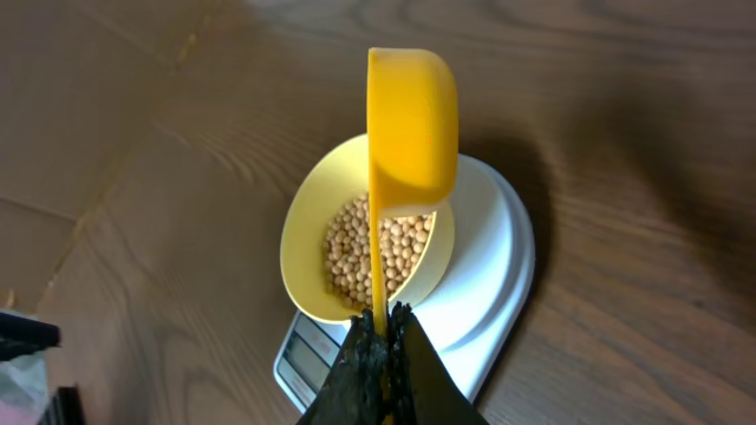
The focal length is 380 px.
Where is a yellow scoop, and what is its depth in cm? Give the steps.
Position in the image: (414, 122)
Endpoints: (370, 159), (456, 159)
Span in the image = 456 − 370 = 86 px
Physical span ≈ 2.8 cm
Depth = focal length × physical span ÷ span in the image = 380 × 2.8 ÷ 86 = 12.4 cm
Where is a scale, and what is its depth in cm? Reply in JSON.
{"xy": [468, 312], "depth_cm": 21.5}
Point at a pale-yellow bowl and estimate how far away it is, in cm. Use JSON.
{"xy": [334, 184], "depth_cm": 26.4}
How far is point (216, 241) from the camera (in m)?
0.468
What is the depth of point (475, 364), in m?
0.217
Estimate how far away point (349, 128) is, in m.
0.397
